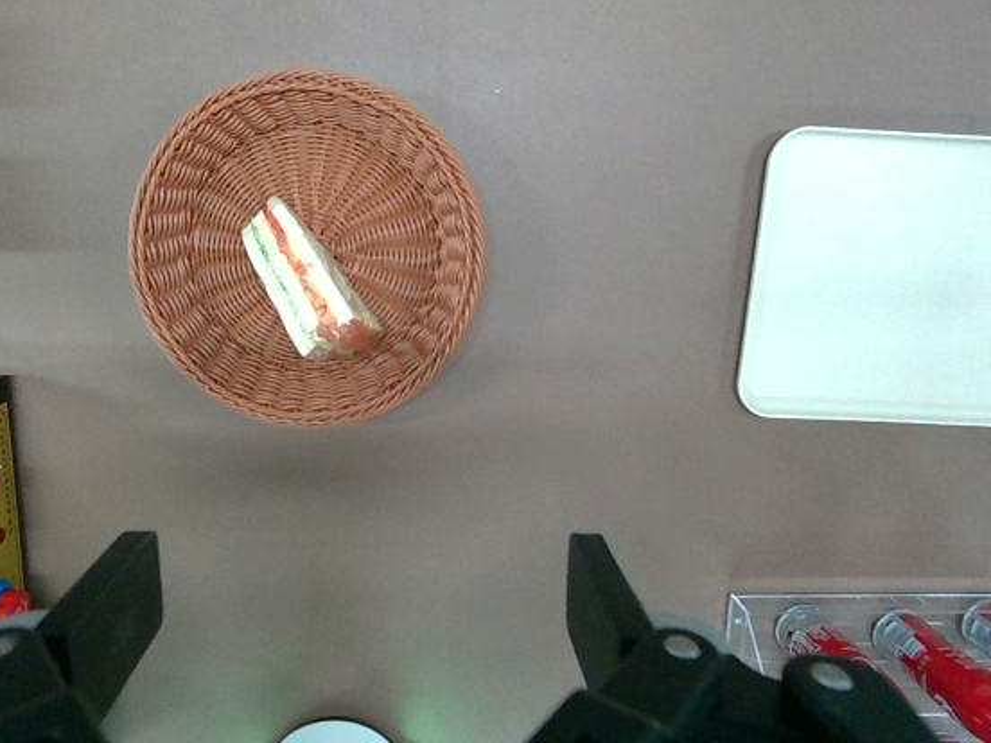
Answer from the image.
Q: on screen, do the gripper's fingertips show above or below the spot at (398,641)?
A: The gripper's fingertips appear above the spot at (398,641) in the picture.
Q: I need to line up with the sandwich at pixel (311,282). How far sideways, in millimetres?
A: Roughly 70 millimetres to the left.
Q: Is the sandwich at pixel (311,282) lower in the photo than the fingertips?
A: No.
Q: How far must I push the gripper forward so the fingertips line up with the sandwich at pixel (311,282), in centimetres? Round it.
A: I'd say 38 centimetres.
